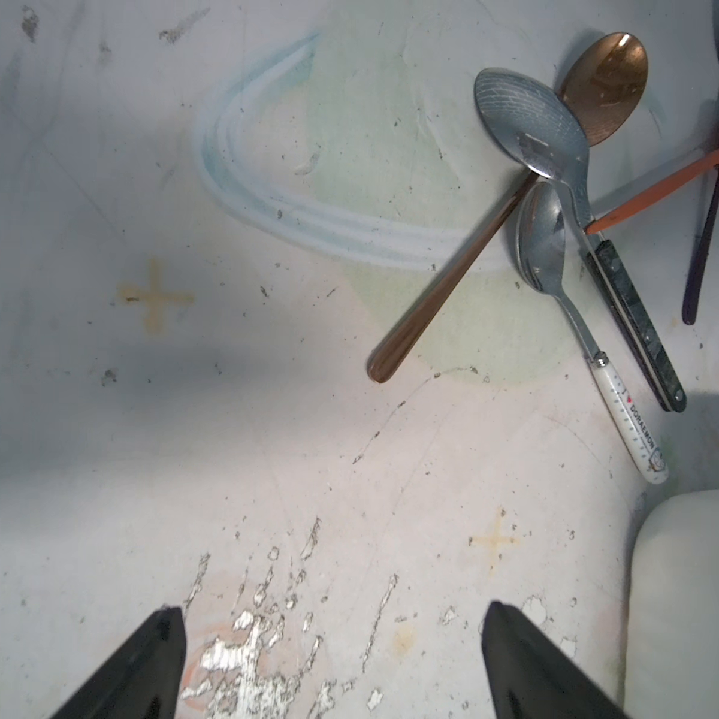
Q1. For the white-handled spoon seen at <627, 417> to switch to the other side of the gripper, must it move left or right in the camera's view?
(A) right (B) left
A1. (B) left

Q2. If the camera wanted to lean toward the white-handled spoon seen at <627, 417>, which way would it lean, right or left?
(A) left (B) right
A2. (B) right

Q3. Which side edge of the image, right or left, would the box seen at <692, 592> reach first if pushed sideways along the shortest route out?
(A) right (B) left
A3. (A) right

